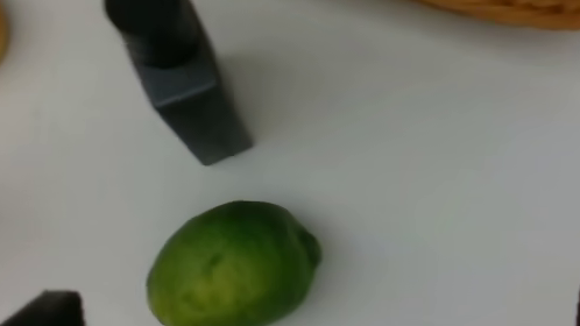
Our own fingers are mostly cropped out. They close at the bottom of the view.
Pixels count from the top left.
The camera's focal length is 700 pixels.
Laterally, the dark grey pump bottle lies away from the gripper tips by 0.060 metres left.
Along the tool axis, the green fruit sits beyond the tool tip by 0.177 metres.
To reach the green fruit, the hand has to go left.
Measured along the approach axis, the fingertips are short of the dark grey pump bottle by 0.180 metres.
